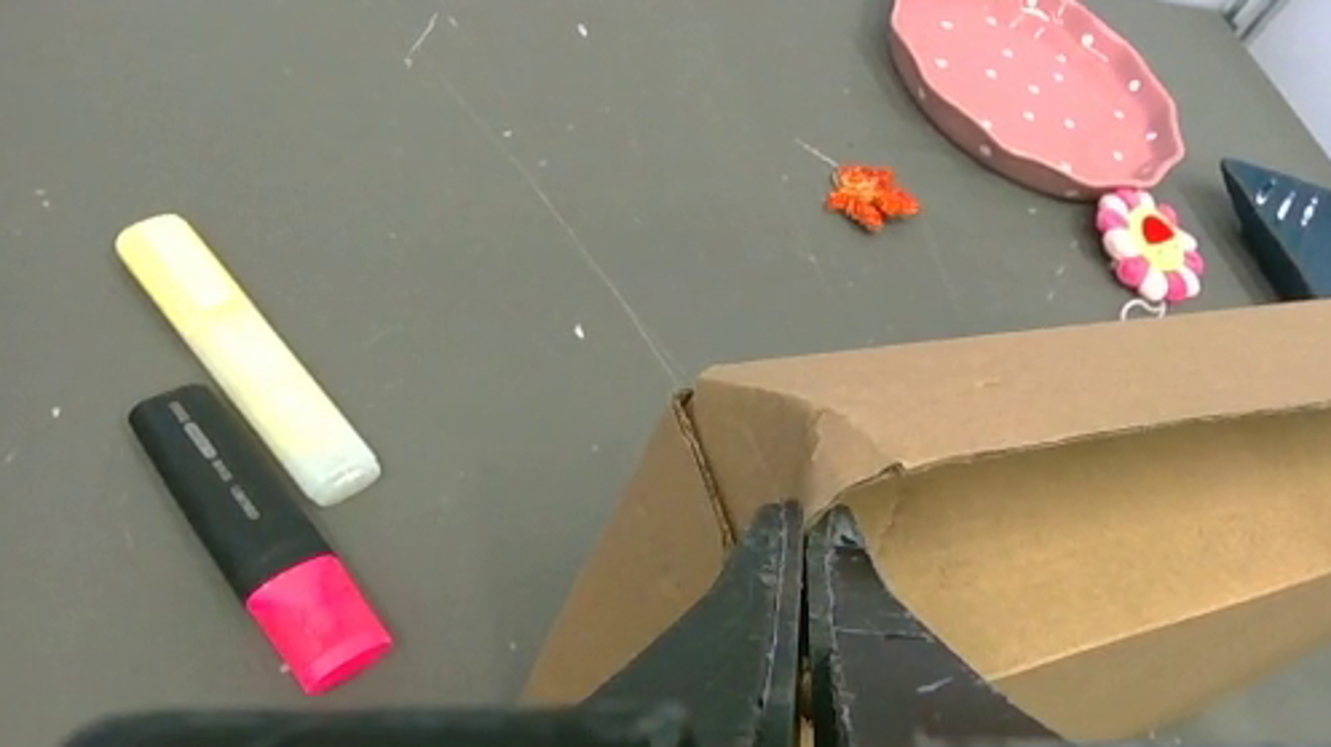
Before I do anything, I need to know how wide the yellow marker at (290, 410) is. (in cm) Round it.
2
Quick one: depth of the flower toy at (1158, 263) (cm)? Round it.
56
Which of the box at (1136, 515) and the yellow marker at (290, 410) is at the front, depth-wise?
box
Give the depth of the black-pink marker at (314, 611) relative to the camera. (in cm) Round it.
29
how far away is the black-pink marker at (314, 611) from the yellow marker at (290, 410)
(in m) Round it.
0.07
